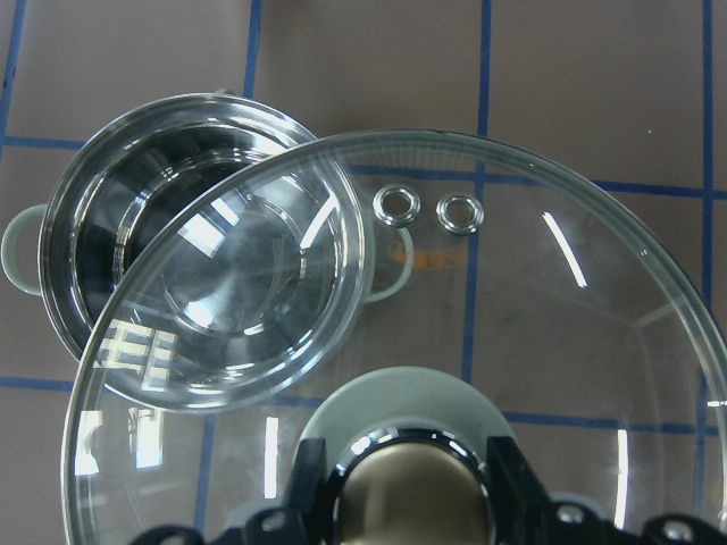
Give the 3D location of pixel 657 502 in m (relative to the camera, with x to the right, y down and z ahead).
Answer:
(0.117, 0.095, 0.213)

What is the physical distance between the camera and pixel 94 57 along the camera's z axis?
1.744 ft

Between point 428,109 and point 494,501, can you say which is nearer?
point 494,501

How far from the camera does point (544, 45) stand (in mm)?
542

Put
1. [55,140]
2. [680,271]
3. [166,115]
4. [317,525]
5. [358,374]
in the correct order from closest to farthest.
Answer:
[317,525], [680,271], [358,374], [166,115], [55,140]

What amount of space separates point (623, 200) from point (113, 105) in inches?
20.54

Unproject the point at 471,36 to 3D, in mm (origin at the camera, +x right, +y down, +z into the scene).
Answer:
(105, -240, 541)

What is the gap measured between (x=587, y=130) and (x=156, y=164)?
0.41m

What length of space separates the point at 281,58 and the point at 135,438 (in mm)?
430

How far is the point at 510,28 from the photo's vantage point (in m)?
0.54

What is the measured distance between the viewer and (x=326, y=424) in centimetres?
15.8

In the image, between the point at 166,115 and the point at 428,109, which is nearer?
the point at 166,115

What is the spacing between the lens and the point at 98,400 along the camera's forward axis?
20.3 centimetres

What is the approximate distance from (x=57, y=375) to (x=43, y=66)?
12.24 inches

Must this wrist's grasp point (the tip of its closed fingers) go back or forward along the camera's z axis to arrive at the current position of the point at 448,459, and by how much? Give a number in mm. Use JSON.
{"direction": "back", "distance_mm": 22}

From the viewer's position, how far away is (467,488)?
0.444 feet

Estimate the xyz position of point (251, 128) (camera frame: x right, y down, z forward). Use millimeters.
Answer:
(-91, -107, 402)

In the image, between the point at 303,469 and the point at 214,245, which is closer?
the point at 303,469

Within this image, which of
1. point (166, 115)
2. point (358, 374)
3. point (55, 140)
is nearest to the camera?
point (358, 374)

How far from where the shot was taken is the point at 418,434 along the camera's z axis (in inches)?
5.57

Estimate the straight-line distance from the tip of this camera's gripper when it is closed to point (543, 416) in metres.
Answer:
0.37

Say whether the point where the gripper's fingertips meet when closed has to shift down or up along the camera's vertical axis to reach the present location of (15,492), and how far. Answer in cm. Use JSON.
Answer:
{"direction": "down", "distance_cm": 14.9}

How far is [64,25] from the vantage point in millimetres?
534

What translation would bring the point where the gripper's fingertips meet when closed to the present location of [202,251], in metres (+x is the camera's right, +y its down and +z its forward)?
(-0.080, -0.067, 0.058)

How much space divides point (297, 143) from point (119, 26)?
0.29 m

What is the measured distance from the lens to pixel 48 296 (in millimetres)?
374

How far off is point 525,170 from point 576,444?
358 mm
